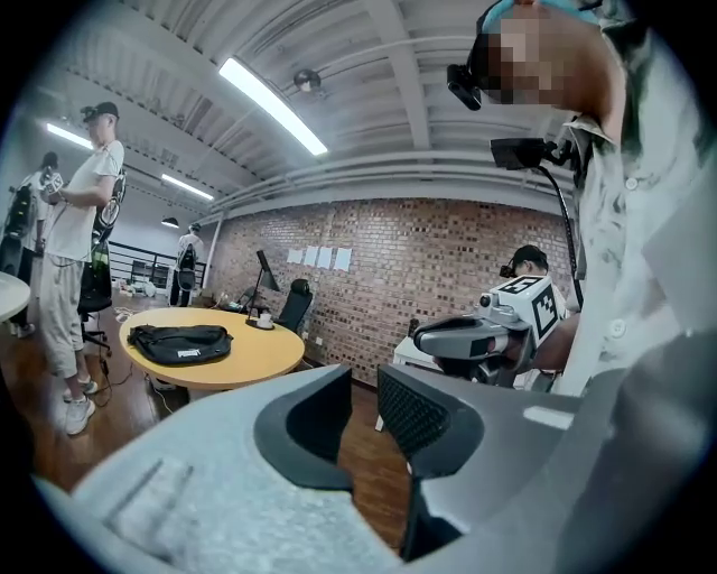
Range to the spot at (329, 195)? Roughly 2.34 m from the viewpoint.
Say the depth of the spot at (342, 275). I'd estimate 2.12 m.
What distance is the spot at (217, 383) from the camera at? I'd estimate 0.38 m.
Depth estimate for the spot at (450, 179), please. Roughly 1.62 m.
The spot at (421, 209) closer than 1.2 m to the lens? Return a boolean. false
Determine whether the spot at (369, 280) is located at a distance greater than 3 m from the camera. Return a boolean. false
Less than 1 m between the lens and the spot at (404, 203)? Return a boolean. false
